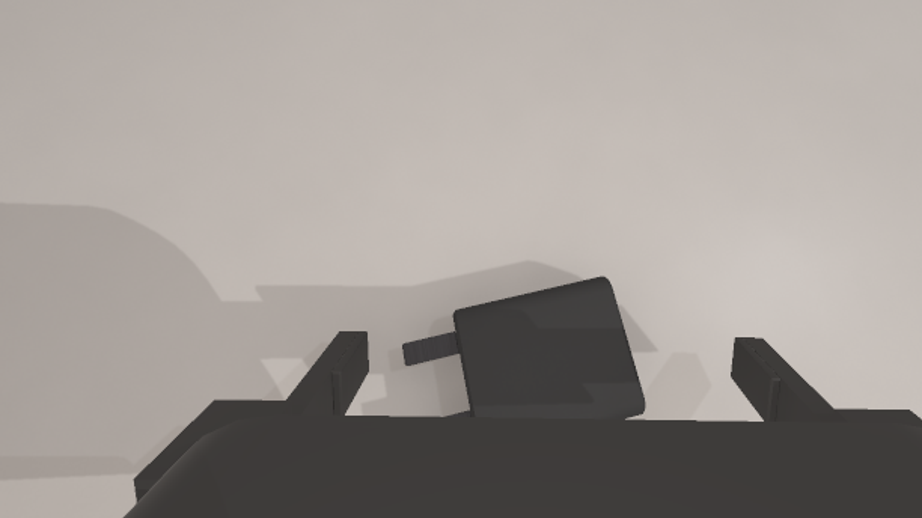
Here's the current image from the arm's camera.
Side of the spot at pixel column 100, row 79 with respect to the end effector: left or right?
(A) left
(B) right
(A) left
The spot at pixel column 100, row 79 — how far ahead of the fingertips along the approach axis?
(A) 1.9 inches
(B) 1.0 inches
(A) 1.9 inches
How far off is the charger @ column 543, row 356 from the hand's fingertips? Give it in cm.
0.3 centimeters
